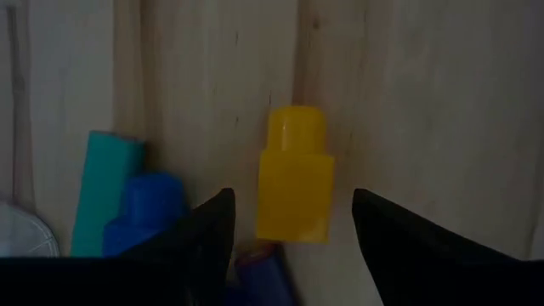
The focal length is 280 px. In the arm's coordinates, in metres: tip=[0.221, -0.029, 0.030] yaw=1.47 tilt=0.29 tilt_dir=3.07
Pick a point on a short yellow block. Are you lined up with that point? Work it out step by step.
Short yellow block: pixel (292, 178)
Going straight down, the gripper lands at: (297, 198)
Gap right in the image ≈ -0.002 m
Gap up in the image ≈ 0.009 m
Image right, in the arm's axes = (cos(yaw), sin(yaw)) = (cos(1.47), sin(1.47)) = (0.101, 0.995)
Image up, in the arm's axes = (-sin(yaw), cos(yaw)) = (-0.995, 0.101)
Move = gap right * image right + gap up * image up = -0.002 * (0.101, 0.995) + 0.009 * (-0.995, 0.101) = (-0.009, -0.001) m
Target = tip + move = (0.221, -0.029) + (-0.009, -0.001) = (0.212, -0.030) m
Distance to move = sqrt((-0.009)^2 + (-0.001)^2) = 0.009 m
Lined up (within 0.02 m)? 0.009 < 0.02, so yes
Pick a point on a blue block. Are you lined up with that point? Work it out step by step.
Blue block: pixel (152, 208)
Going straight down, the gripper lands at: (297, 198)
Gap right in the image ≈ -0.065 m
Gap up in the image ≈ -0.005 m
Image right, in the arm's axes = (cos(yaw), sin(yaw)) = (cos(1.47), sin(1.47)) = (0.101, 0.995)
Image up, in the arm's axes = (-sin(yaw), cos(yaw)) = (-0.995, 0.101)
Move = gap right * image right + gap up * image up = -0.065 * (0.101, 0.995) + (-0.005) * (-0.995, 0.101) = (-0.002, -0.065) m
Target = tip + move = (0.221, -0.029) + (-0.002, -0.065) = (0.219, -0.094) m
Distance to move = sqrt((-0.002)^2 + (-0.065)^2) = 0.065 m
Lined up (within 0.02 m)? 0.065 >= 0.02, so no
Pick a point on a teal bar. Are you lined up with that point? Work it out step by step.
Teal bar: pixel (100, 200)
Going straight down, the gripper lands at: (297, 198)
Gap right in the image ≈ -0.095 m
Gap up in the image ≈ -0.004 m
Image right, in the arm's axes = (cos(yaw), sin(yaw)) = (cos(1.47), sin(1.47)) = (0.101, 0.995)
Image up, in the arm's axes = (-sin(yaw), cos(yaw)) = (-0.995, 0.101)
Move = gap right * image right + gap up * image up = -0.095 * (0.101, 0.995) + (-0.004) * (-0.995, 0.101) = (-0.006, -0.095) m
Target = tip + move = (0.221, -0.029) + (-0.006, -0.095) = (0.215, -0.124) m
Distance to move = sqrt((-0.006)^2 + (-0.095)^2) = 0.095 m
Lined up (within 0.02 m)? 0.095 >= 0.02, so no
